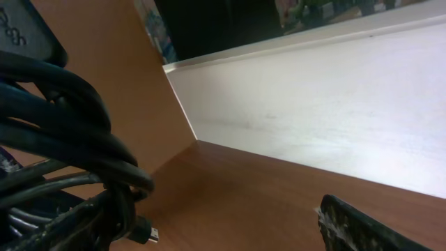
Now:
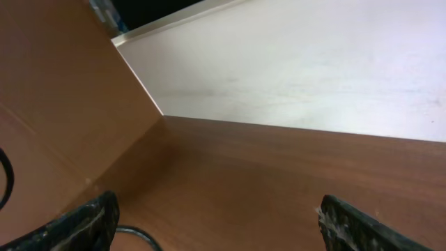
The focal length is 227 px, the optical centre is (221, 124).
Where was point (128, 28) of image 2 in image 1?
[178, 58]
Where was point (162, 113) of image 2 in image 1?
[196, 138]
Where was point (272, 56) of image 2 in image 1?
[313, 101]
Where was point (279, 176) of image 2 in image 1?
[309, 219]
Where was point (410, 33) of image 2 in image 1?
out of view
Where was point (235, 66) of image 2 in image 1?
[276, 105]
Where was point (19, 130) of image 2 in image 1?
hidden
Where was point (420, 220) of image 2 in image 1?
out of view
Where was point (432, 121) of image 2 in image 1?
out of view
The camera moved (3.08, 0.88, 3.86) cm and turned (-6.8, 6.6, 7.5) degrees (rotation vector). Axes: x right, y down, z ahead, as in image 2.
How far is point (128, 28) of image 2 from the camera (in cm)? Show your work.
Same point in image 1: (178, 58)
Lens distortion: small
Without the rotation = (178, 58) rotated by (6.8, -6.6, -7.5) degrees = (137, 34)
Parallax in x = 137 − 128 = 9 px, too small to triangulate
Depth by eye ≈ 94.0 cm
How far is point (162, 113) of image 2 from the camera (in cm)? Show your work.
Same point in image 1: (196, 138)
Lens distortion: small
Without the rotation = (196, 138) rotated by (6.8, -6.6, -7.5) degrees = (169, 116)
Parallax in x = 169 − 162 = 7 px, too small to triangulate
Depth by eye ≈ 111.4 cm
